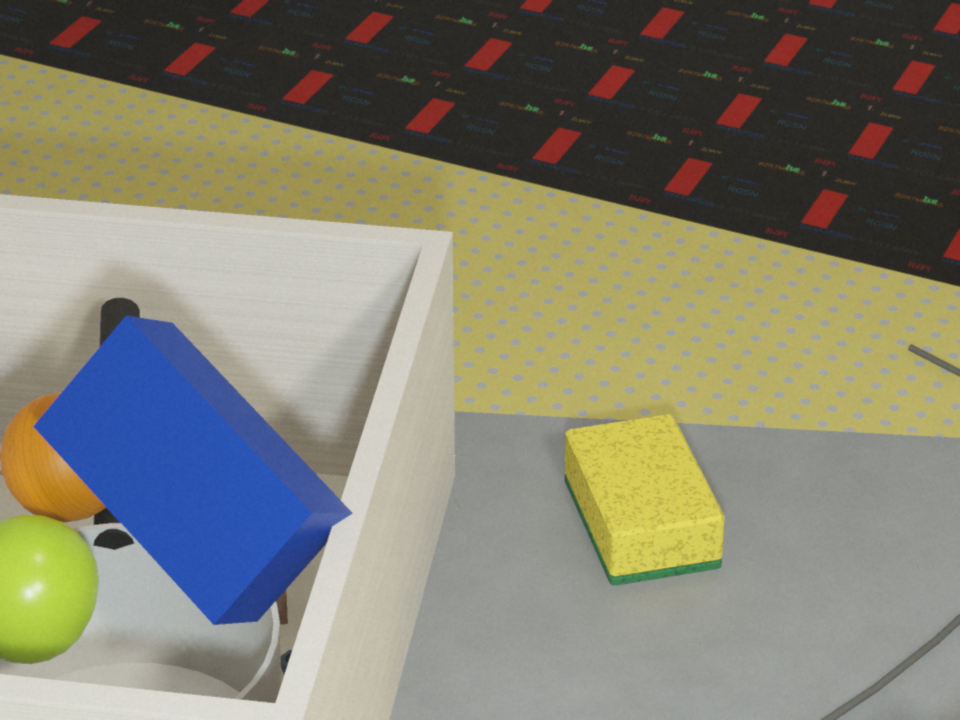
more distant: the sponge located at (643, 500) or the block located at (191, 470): sponge
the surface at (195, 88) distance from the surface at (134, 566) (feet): 6.1
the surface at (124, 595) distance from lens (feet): 4.7
